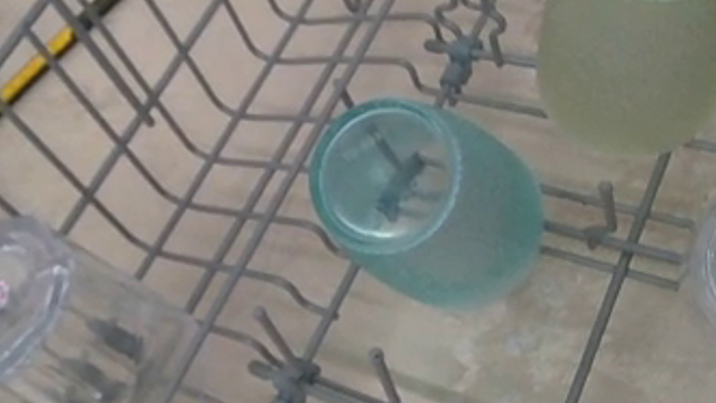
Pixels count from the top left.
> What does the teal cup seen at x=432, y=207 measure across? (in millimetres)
64 millimetres.
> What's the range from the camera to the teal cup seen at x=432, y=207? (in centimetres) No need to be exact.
28 centimetres.
